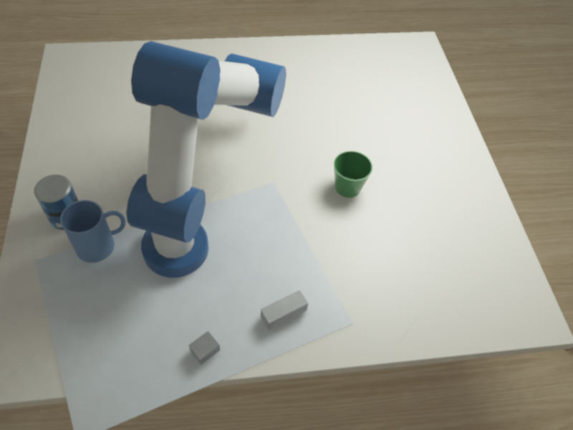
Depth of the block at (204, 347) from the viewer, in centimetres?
around 101.7 centimetres
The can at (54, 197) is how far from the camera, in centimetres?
around 110.0 centimetres
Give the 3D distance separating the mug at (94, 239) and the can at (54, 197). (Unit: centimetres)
around 12.5 centimetres
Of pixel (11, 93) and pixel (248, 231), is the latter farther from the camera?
no
